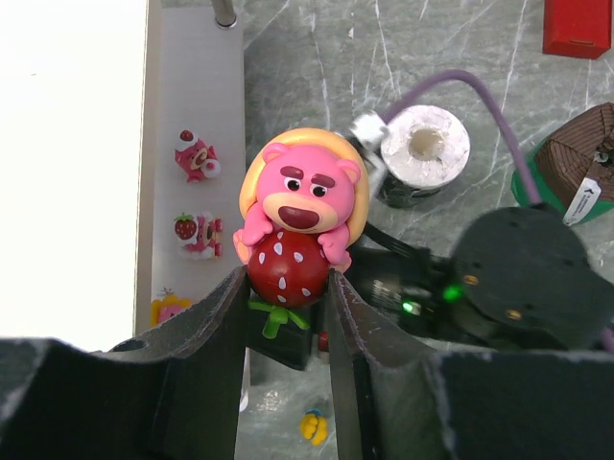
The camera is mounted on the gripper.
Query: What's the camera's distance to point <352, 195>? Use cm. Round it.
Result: 14 centimeters.
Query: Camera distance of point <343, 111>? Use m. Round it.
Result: 0.54 meters.
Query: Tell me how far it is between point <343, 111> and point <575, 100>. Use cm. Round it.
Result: 34 centimeters.
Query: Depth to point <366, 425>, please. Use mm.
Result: 61 millimeters.
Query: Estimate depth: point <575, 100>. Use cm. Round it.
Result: 54 centimeters.
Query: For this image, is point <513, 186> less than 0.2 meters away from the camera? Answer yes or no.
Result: No.
